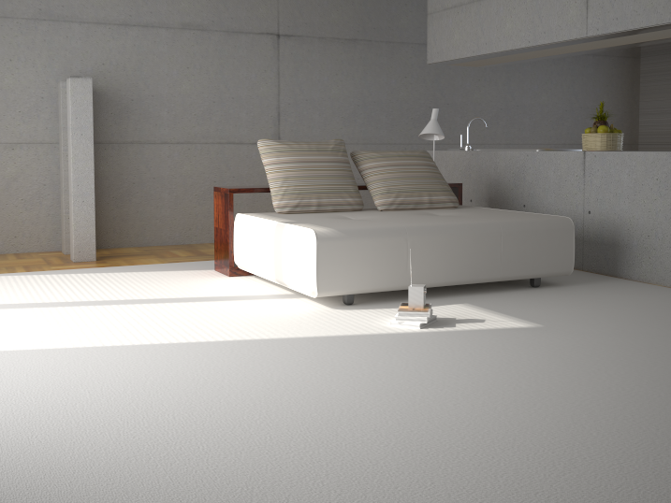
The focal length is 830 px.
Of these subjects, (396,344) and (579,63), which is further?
(579,63)

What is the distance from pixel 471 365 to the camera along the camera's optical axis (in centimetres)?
400

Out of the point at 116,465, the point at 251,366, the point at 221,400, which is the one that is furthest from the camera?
the point at 251,366

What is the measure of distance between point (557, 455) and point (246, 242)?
3895 mm

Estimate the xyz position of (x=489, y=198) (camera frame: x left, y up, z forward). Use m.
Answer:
(-1.52, 0.52, 8.13)

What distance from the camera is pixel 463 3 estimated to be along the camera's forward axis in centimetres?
832

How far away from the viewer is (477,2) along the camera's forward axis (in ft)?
26.6

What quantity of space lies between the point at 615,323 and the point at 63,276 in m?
4.30

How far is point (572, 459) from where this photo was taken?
2803mm

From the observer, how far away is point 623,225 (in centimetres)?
655

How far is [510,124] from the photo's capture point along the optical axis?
35.0 feet

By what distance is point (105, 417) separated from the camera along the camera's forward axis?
3.25 metres

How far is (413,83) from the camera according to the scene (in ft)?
32.7

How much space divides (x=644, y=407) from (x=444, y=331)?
152 centimetres

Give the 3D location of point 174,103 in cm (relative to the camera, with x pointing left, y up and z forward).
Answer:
(171, 158, 876)

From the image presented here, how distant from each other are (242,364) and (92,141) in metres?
4.21

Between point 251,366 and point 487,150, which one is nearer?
point 251,366

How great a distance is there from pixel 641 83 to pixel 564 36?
16.9 ft

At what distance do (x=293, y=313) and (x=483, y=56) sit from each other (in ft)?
13.7

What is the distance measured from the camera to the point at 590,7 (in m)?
6.70

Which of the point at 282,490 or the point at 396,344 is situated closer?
the point at 282,490

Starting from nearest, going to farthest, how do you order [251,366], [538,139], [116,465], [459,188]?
[116,465] → [251,366] → [459,188] → [538,139]

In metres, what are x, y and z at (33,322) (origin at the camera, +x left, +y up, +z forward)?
(1.81, -0.42, 5.01)
